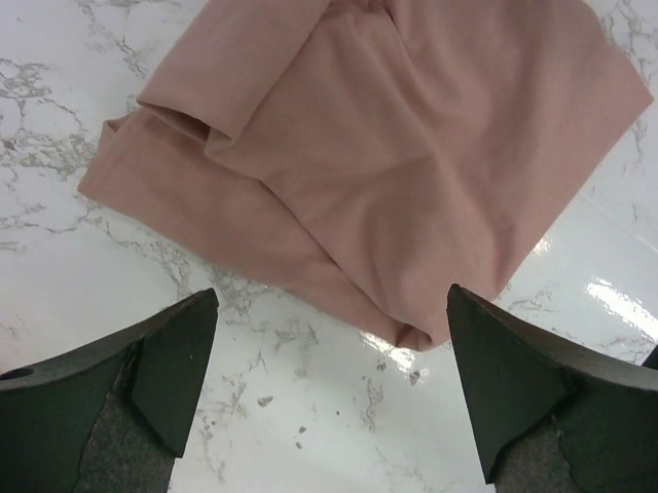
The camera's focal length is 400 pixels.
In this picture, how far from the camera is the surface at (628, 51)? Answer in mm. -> about 262 mm
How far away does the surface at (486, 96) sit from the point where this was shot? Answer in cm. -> about 22.6 cm
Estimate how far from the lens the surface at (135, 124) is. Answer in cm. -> about 22.6 cm
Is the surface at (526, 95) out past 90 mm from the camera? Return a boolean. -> true
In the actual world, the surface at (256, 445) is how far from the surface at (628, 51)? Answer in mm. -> about 364 mm
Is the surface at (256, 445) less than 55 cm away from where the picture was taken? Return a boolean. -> true
